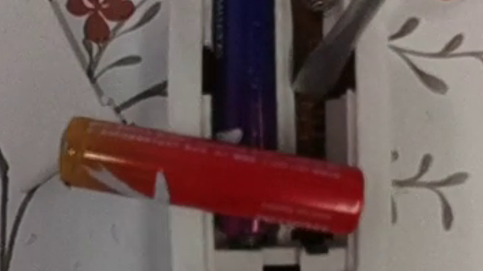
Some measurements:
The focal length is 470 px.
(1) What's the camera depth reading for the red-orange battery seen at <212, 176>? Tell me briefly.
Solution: The distance from the camera to the red-orange battery seen at <212, 176> is 6.2 cm.
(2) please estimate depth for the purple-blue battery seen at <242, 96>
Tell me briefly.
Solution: The purple-blue battery seen at <242, 96> appears at a camera distance of 7.2 cm.
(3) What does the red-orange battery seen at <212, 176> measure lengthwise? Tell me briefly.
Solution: The longest side of the red-orange battery seen at <212, 176> is approximately 4.3 cm.
